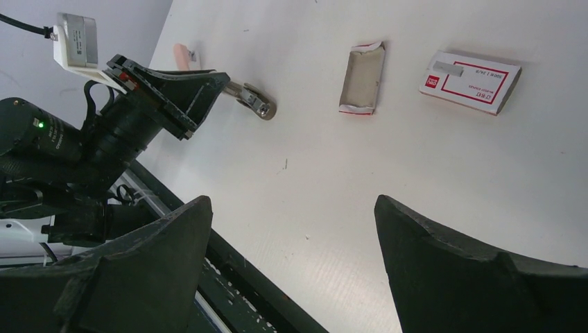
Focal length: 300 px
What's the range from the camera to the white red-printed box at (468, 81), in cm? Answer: The range from the camera to the white red-printed box at (468, 81) is 24.6 cm.
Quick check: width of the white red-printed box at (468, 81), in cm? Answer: The real width of the white red-printed box at (468, 81) is roughly 3.9 cm.
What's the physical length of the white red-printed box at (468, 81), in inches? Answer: Lengthwise, the white red-printed box at (468, 81) comes in at around 2.7 in.
